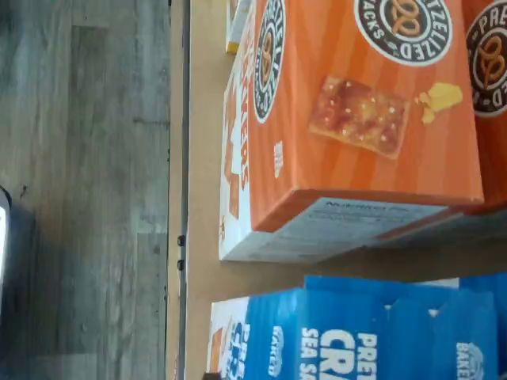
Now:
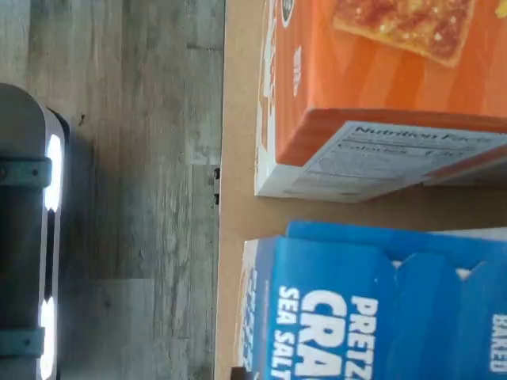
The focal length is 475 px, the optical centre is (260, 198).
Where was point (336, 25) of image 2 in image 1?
[311, 129]
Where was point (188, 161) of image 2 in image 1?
[133, 231]
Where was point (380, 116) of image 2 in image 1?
[346, 194]
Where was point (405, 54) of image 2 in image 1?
[361, 150]
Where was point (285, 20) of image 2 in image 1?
[261, 117]
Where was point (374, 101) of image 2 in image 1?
[342, 184]
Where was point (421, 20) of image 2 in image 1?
[371, 127]
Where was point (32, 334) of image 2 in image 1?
out of view
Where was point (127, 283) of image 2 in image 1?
[68, 359]
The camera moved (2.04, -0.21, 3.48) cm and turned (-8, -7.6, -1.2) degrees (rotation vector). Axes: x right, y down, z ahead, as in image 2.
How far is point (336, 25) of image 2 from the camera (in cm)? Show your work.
Same point in image 1: (311, 129)
Lens distortion: small
With the camera's turn undone = (311, 129) rotated by (8, 7.6, 1.2) degrees = (381, 59)
Shift in x = 381 − 336 = 45 px
Pixels from centre = 381 − 260 = 121 px
Depth = (focal length × move right − pixels from centre × move ahead) / shift = (475 × 2.04 − 121 × 3.48) / 45 = (969 − 421.08) / 45 = 547.92 / 45 = 12.2 cm
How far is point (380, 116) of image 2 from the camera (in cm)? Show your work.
Same point in image 1: (346, 194)
Lens distortion: small
With the camera's turn undone = (346, 194) rotated by (8, 7.6, 1.2) degrees = (415, 128)
Shift in x = 415 − 380 = 35 px
Pixels from centre = 415 − 260 = 155 px
Depth = (focal length × move right − pixels from centre × move ahead) / shift = (475 × 2.04 − 155 × 3.48) / 35 = (969 − 539.4) / 35 = 429.6 / 35 = 12.3 cm
